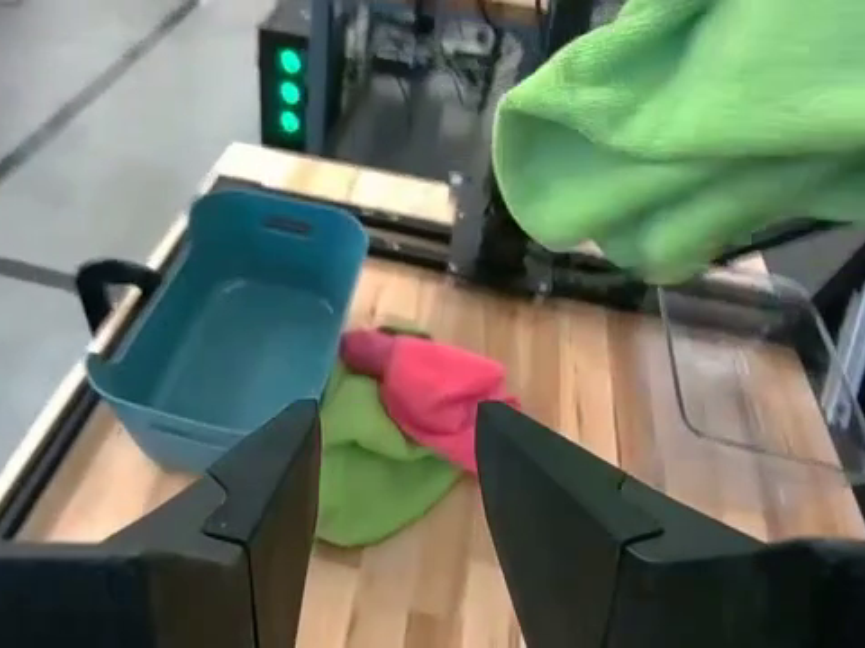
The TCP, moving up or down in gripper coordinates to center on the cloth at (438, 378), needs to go 17.4 centimeters down.
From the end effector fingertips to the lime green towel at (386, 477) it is 41.7 centimeters.
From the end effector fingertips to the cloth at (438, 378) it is 44.2 centimeters.
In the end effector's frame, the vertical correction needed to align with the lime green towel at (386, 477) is 24.1 centimeters down.
